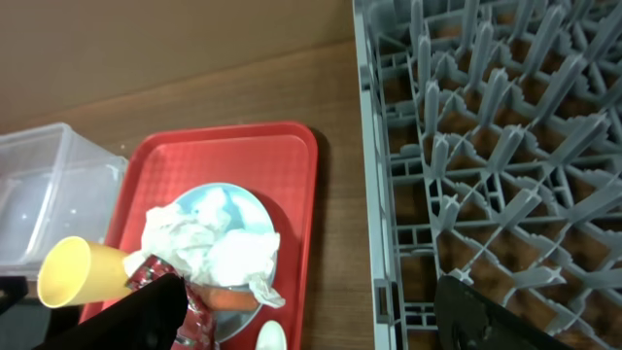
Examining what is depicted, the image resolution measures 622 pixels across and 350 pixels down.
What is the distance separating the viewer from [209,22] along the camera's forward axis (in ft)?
1.37

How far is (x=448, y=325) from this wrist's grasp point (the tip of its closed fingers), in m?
0.04

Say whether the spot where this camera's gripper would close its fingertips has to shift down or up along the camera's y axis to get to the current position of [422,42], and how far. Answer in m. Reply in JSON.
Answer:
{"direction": "up", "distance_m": 0.156}

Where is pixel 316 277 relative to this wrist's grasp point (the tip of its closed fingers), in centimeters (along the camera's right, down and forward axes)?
(0.9, 7.6, 24.3)

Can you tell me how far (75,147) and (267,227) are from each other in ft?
0.93

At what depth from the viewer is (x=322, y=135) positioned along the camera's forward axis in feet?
1.31

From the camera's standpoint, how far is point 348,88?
1.349 feet

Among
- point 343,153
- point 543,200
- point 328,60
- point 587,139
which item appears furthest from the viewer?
point 328,60

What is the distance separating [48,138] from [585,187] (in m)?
0.64

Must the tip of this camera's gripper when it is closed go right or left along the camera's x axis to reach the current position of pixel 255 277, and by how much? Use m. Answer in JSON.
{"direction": "left", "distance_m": 0.053}

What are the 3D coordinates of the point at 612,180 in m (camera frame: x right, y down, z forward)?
(0.247, 0.005, 0.253)

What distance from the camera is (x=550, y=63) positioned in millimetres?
324

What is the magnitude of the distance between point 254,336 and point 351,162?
219 millimetres

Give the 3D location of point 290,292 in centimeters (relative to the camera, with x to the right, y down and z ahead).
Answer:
(-1.9, 12.7, 33.8)

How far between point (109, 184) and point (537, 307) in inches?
21.35

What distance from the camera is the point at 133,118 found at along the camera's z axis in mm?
537

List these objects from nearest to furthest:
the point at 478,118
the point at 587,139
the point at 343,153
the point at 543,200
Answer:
1. the point at 587,139
2. the point at 543,200
3. the point at 478,118
4. the point at 343,153

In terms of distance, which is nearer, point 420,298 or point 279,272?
point 420,298

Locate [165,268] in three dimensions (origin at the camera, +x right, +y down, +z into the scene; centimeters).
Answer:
(-14.9, 9.9, 33.0)

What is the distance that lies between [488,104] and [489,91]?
0.056ft

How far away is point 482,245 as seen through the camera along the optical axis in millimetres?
291

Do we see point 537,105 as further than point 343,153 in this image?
No

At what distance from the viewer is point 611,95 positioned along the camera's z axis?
0.29 metres

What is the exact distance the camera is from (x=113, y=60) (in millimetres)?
489

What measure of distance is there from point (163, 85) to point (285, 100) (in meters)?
0.24

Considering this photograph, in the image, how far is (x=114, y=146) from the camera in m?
0.53

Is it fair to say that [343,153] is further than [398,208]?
Yes
